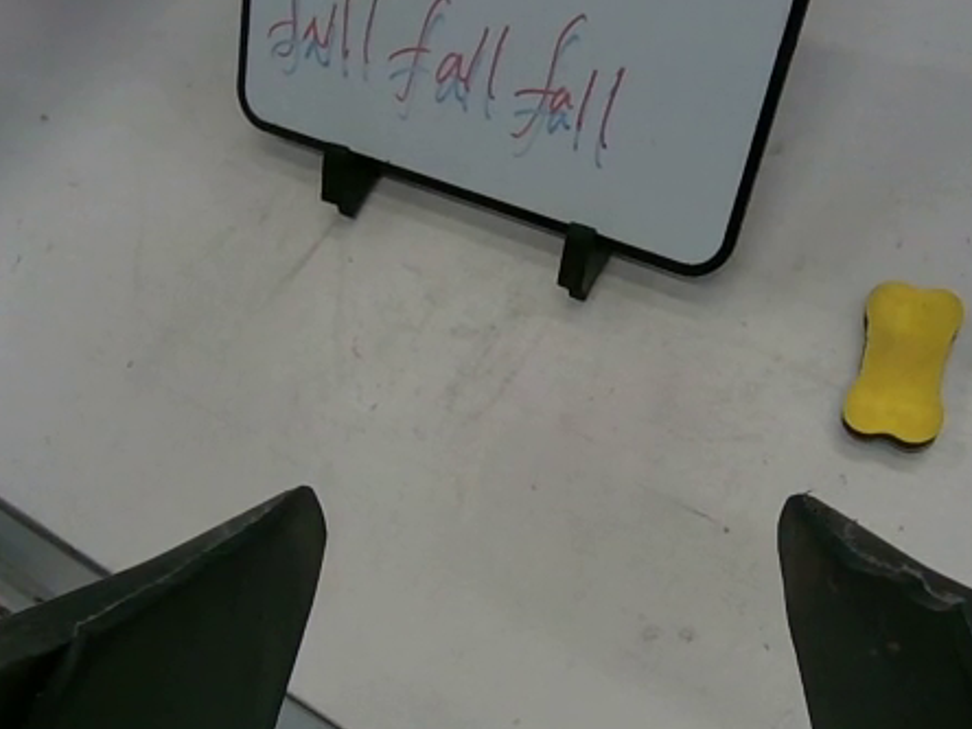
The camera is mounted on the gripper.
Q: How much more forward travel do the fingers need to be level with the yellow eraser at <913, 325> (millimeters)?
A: The yellow eraser at <913, 325>: 182 mm.
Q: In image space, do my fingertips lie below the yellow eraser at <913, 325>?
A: Yep.
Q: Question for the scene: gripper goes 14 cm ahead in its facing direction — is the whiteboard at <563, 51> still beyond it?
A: Yep
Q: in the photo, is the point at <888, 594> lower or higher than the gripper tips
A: In the photo, the point at <888, 594> appears lower than the gripper tips.
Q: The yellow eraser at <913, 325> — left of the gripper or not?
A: Nope
